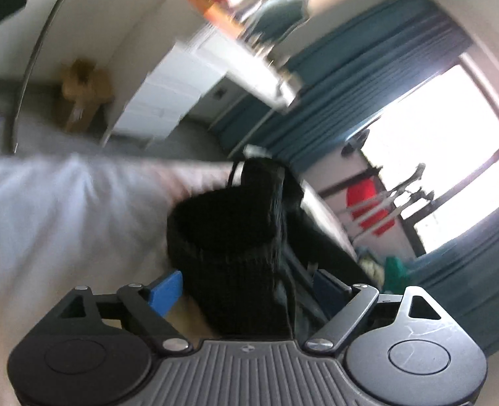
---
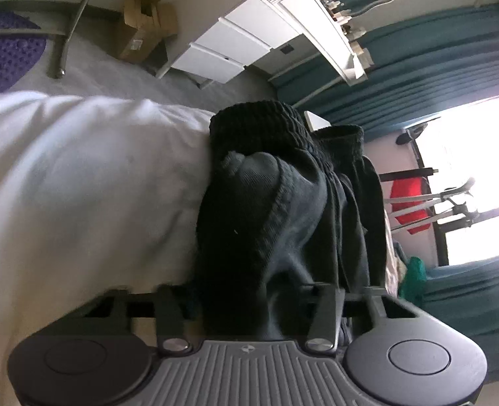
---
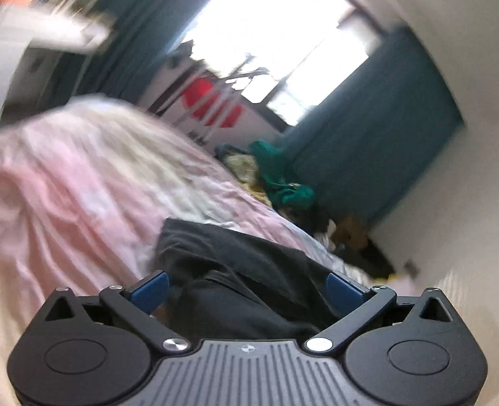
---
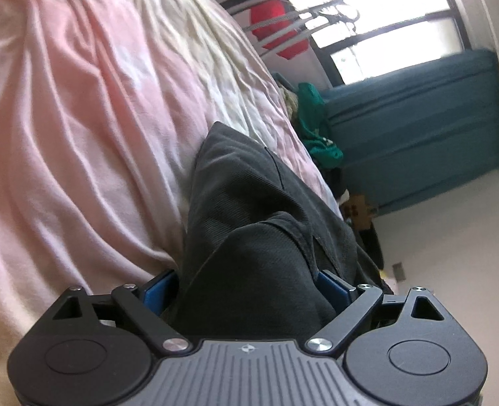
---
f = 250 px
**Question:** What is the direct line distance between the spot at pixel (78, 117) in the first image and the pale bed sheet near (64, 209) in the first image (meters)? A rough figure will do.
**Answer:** 1.1

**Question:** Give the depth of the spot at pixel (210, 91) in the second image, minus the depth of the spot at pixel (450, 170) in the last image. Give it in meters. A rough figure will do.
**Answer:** -0.3

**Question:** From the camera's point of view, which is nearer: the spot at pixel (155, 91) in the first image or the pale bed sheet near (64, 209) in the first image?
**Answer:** pale bed sheet near (64, 209) in the first image

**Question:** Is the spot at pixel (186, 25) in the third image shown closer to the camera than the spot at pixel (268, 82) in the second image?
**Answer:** yes

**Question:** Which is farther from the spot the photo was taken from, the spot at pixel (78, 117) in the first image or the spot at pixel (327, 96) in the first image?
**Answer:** spot at pixel (327, 96) in the first image

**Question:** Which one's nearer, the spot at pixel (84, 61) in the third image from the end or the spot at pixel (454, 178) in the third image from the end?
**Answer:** spot at pixel (84, 61) in the third image from the end

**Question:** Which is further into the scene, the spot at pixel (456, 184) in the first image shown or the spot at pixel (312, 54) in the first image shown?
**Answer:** spot at pixel (312, 54) in the first image shown

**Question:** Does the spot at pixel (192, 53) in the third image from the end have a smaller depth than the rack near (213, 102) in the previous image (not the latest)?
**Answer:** yes

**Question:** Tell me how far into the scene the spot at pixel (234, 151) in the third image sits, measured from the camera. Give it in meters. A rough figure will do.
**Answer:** 1.6

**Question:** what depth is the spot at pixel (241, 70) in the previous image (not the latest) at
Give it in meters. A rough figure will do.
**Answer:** 1.2

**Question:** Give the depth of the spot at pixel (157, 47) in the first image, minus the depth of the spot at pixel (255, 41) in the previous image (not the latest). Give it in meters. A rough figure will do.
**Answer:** -0.9

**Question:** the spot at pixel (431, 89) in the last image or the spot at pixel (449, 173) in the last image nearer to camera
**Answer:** spot at pixel (431, 89) in the last image

